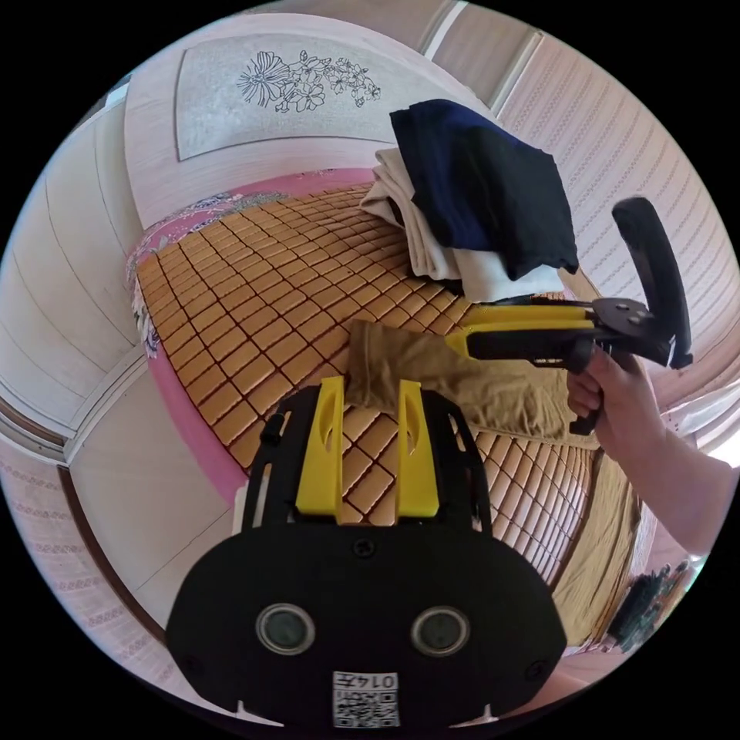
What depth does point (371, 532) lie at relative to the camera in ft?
0.161

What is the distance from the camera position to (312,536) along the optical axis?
0.155ft

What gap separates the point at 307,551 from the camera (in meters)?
0.044

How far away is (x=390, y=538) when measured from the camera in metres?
0.047
